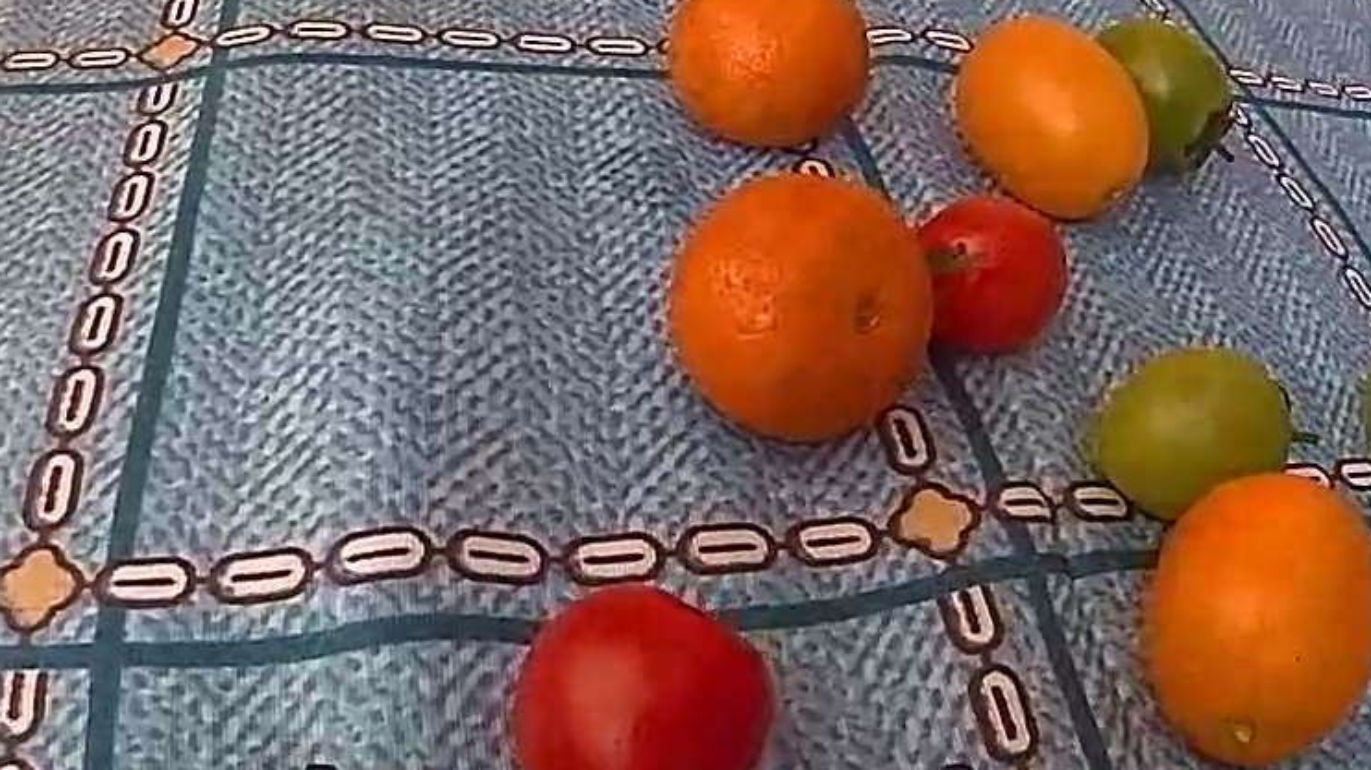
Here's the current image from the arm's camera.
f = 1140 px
1. What would you say the width of the larger orange at [802, 290] is? In inches, please. Reply in plain English.
Probably around 1.5 inches.
2. What's the as-the-crow-flies distance from the small red tomato at [638, 708] to the green fruit at [1201, 416]? In inches, please. Reply in plain English.
Estimated: 3.8 inches.
3. What depth does the camera see the green fruit at [1201, 416] at? In inches, please. Reply in plain English.
Roughly 6.0 inches from the viewpoint.
4. Farther one, the larger orange at [802, 290] or the small red tomato at [638, 708]? Reply in plain English.
The more distant is the larger orange.
